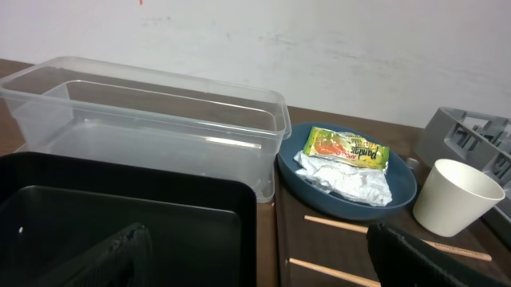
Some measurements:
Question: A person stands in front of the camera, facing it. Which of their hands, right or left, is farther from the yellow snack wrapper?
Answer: Right

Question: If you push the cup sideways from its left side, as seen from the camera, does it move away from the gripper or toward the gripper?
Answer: Away from the gripper

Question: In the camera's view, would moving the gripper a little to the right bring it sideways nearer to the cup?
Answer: Yes

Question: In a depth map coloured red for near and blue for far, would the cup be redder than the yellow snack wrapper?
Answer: Yes

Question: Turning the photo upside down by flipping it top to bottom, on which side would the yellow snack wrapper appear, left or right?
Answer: Right

